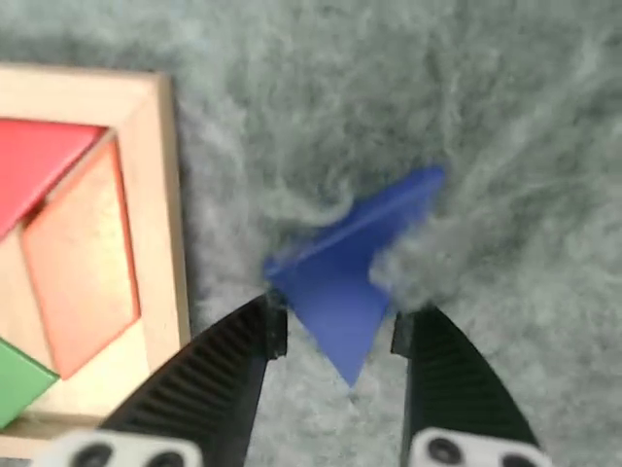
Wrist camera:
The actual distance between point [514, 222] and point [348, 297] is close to 0.05 m.
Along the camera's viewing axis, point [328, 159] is 0.11 m out.
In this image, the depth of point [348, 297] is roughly 0.11 m.
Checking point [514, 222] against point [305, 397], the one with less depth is point [514, 222].
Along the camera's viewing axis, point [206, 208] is 0.11 m out.
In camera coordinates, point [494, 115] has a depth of 0.10 m.
